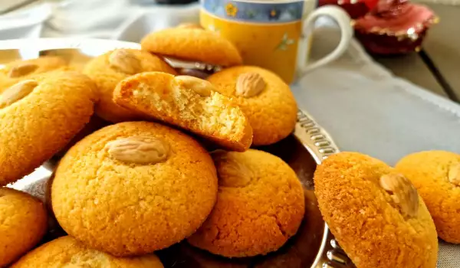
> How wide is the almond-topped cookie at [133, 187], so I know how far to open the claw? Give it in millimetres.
approximately 60 millimetres
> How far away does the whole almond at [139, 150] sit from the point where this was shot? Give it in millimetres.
approximately 243 millimetres
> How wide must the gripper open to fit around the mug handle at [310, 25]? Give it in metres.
approximately 0.027 metres
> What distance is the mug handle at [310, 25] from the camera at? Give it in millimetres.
approximately 364 millimetres
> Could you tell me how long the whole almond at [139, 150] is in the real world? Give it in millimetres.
approximately 24 millimetres
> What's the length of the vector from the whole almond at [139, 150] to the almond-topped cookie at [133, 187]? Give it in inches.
approximately 0.6 inches
